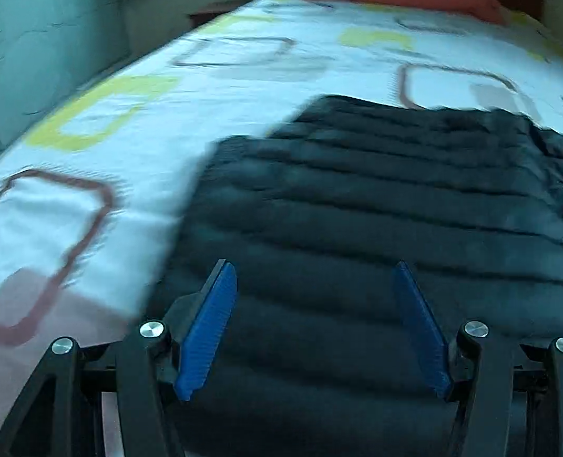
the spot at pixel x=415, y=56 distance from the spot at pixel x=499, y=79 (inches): 7.3
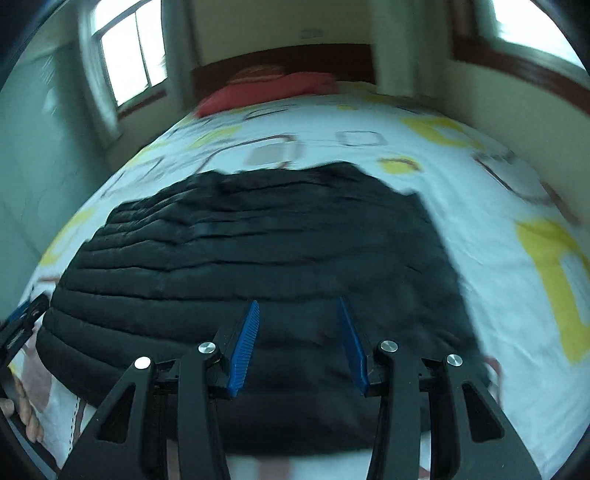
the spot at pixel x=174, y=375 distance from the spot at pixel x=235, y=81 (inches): 62.4
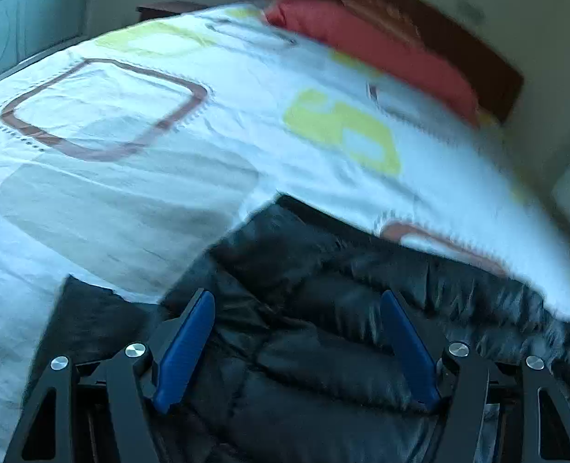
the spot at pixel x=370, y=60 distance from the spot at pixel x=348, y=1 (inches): 12.5
